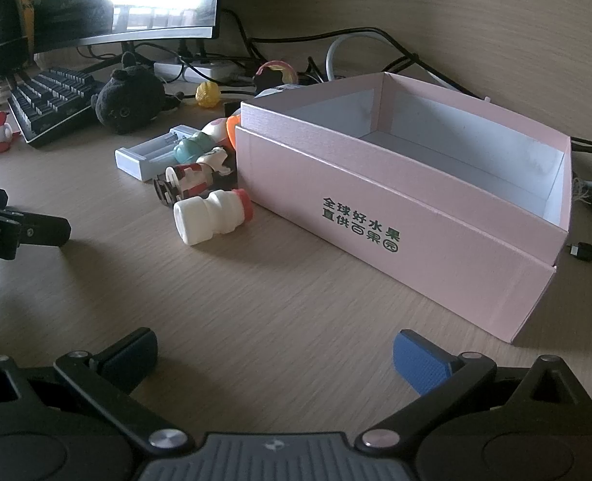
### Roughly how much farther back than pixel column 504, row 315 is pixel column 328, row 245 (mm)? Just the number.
62

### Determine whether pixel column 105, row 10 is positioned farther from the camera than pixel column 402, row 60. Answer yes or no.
yes

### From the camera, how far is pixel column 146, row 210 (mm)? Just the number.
236

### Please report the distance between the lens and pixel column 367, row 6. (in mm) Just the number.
379

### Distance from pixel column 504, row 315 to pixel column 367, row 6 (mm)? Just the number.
400

